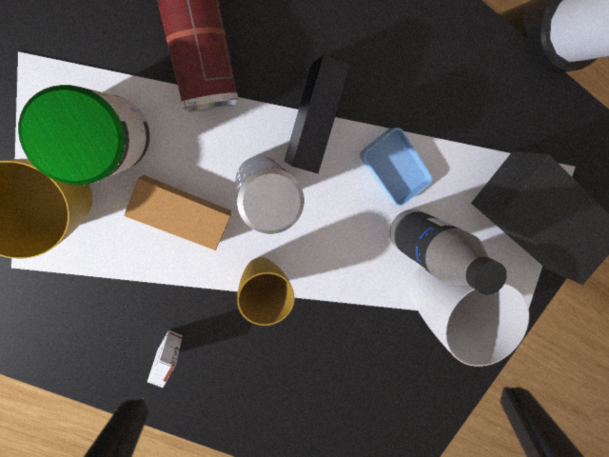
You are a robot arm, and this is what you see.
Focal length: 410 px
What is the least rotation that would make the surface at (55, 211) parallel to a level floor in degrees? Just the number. 0
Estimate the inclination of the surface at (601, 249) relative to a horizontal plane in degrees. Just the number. 0
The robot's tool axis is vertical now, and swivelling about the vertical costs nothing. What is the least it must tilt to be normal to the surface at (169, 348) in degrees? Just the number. 89
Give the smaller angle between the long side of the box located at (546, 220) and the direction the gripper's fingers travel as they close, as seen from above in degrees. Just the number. 40
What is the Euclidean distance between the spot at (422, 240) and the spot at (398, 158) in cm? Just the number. 11
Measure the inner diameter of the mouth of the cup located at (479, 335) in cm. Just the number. 9
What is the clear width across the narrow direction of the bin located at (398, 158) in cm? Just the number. 5
